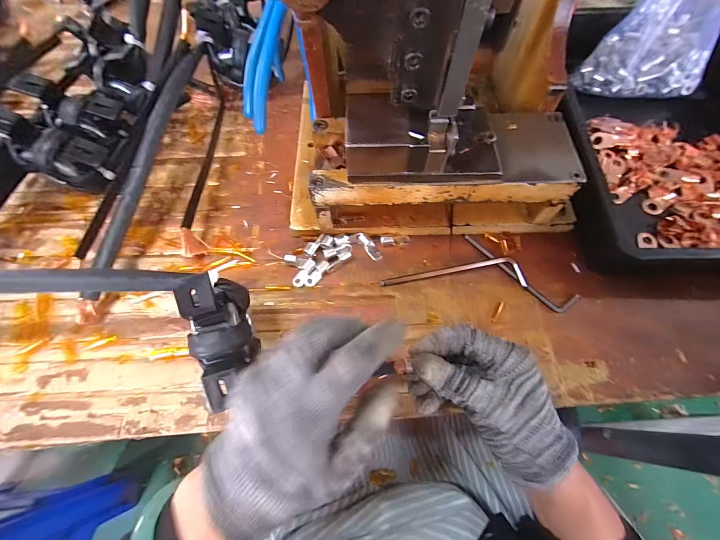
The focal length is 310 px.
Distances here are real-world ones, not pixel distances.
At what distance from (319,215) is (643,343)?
0.335 meters

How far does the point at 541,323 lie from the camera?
302 mm

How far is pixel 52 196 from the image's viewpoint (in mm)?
374

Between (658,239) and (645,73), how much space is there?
229 mm

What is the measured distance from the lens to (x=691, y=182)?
34.9 cm

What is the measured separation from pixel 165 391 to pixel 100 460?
2.734ft

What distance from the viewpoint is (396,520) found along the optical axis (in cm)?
31.9

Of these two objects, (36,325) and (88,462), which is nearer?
(36,325)

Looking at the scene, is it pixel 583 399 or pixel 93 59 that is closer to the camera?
pixel 583 399

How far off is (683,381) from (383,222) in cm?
30.9

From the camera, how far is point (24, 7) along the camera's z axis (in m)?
0.544

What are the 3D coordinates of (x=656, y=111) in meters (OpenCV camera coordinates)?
(0.404, -0.217, 0.422)

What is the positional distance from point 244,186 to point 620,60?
501 millimetres

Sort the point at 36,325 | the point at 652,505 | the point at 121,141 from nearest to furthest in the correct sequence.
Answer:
the point at 36,325
the point at 121,141
the point at 652,505

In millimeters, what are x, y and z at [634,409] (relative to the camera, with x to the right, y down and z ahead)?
(767, 391, 866)

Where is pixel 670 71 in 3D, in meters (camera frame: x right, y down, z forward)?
(0.389, -0.248, 0.387)

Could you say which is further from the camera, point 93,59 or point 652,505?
point 652,505

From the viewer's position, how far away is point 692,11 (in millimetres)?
379

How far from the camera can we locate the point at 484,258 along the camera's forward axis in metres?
0.326

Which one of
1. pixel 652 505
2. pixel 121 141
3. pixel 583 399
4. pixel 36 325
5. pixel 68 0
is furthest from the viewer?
pixel 652 505

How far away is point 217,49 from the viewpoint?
0.388 metres

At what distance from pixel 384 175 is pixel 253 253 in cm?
16.8

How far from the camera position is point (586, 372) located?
27.9 cm
